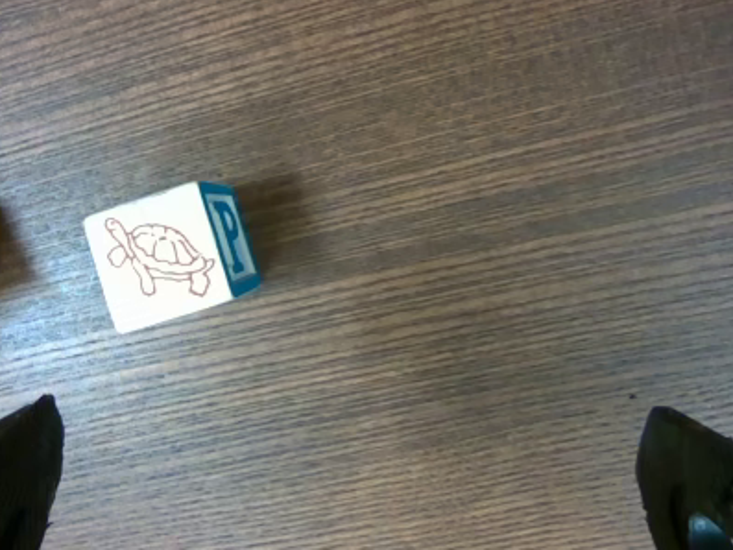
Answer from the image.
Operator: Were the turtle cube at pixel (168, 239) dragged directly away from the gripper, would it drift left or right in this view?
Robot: Left
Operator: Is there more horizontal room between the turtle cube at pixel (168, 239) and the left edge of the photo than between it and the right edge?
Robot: No
